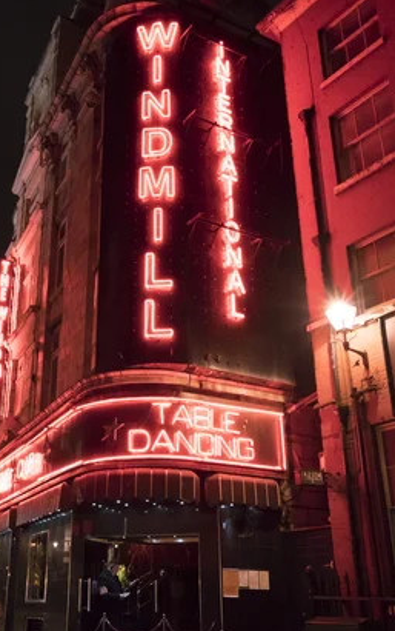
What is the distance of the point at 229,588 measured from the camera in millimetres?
13715

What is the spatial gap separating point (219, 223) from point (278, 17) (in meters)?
5.64

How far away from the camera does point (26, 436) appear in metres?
19.3

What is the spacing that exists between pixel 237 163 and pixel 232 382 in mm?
6841

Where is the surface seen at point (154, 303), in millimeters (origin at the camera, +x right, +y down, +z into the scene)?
(-1060, -275, 15456)

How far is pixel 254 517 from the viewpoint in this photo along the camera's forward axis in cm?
1476

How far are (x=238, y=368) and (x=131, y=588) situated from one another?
271 inches

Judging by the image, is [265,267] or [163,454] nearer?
[163,454]

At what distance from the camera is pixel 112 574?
14939 millimetres

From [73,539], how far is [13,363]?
38.2ft

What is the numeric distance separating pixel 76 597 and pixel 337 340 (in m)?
8.34

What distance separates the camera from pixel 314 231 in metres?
14.5

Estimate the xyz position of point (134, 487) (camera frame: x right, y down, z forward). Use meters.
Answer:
(-1.34, 3.64, 13.16)

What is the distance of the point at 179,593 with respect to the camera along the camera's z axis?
16.3 m

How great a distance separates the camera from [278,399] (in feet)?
52.3

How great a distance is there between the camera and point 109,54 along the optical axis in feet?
64.1

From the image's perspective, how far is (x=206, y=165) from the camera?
17.7 m

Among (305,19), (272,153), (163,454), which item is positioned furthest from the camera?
(272,153)

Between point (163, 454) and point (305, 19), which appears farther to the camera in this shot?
point (305, 19)

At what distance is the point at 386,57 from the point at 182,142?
5875 mm

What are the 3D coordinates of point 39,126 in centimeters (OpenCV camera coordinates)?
(-636, -753, 2550)

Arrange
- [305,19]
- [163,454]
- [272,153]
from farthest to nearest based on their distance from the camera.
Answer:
1. [272,153]
2. [305,19]
3. [163,454]

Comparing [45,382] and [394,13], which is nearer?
[394,13]
